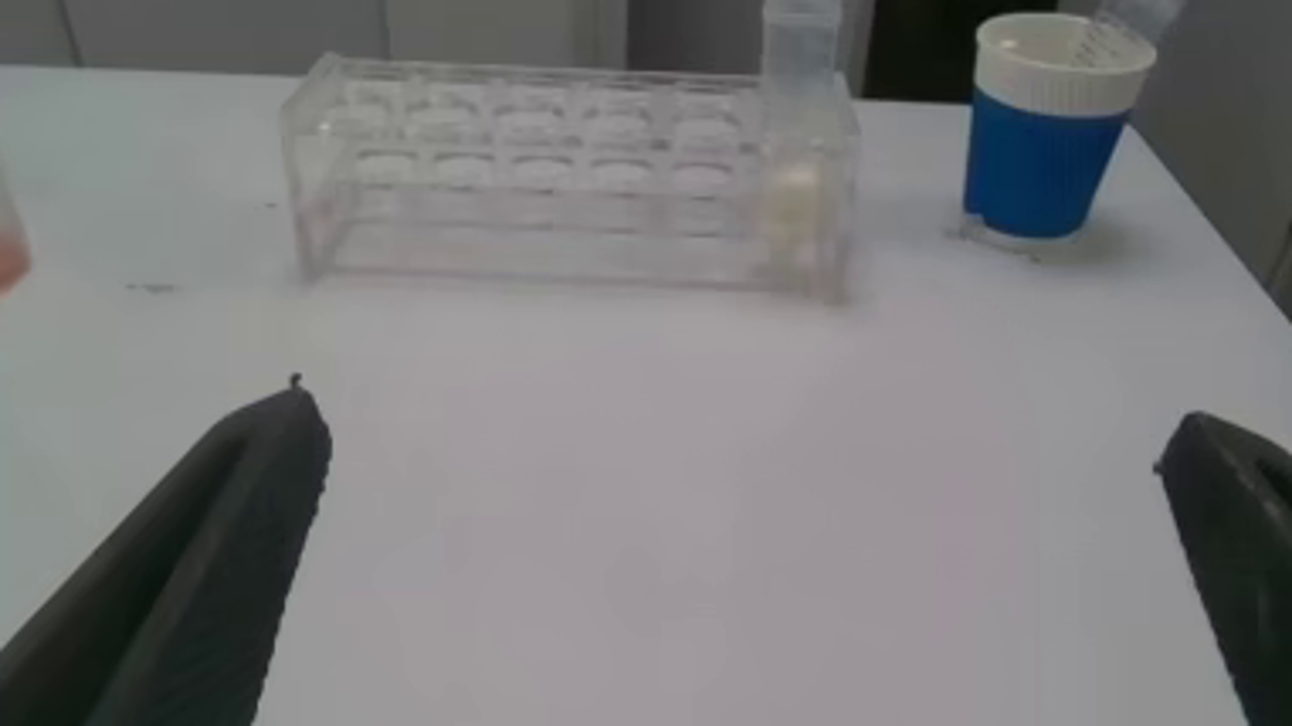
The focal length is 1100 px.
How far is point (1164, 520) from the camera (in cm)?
37.6
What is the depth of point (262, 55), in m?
1.389
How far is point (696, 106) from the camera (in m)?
0.496
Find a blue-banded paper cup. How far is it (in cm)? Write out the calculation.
Pixel: (1063, 69)
Edges: (1049, 238), (1068, 18)
Size in the image = √((1068 - 1049)² + (238 - 18)²) = 221 px
Physical size ≈ 10.2 cm
Depth = focal length · physical size / size in the image = 1100 · 10.2 / 221 = 50.8 cm
